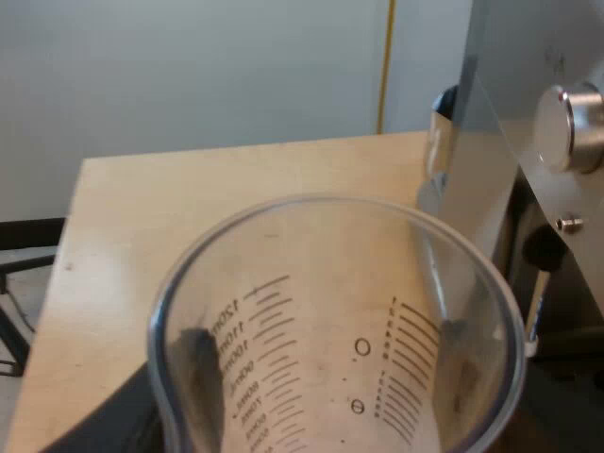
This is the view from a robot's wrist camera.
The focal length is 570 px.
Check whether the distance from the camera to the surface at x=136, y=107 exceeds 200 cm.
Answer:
No.
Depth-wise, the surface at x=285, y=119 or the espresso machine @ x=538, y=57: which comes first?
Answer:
The espresso machine @ x=538, y=57.
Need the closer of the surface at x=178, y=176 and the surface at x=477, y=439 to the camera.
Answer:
The surface at x=477, y=439.
